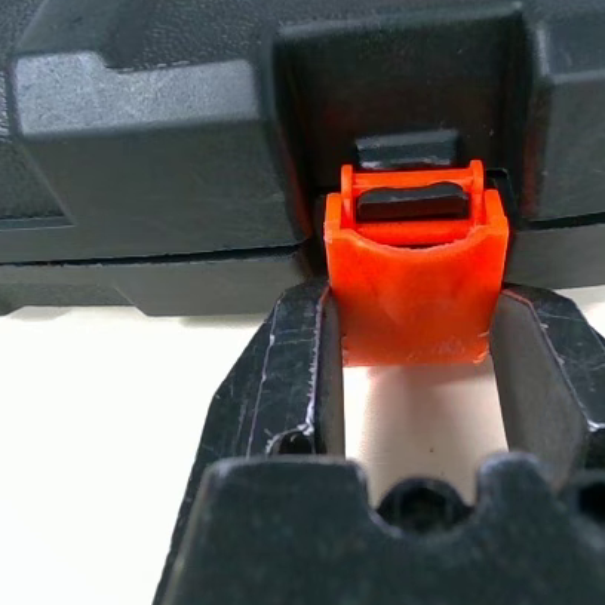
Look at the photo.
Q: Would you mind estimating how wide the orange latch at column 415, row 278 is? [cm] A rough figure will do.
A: 3 centimetres.
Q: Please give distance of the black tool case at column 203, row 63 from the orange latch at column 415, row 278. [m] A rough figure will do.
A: 0.05 metres.
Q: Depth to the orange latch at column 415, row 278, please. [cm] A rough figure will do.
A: 10 centimetres.
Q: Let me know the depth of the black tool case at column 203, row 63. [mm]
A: 83 millimetres.
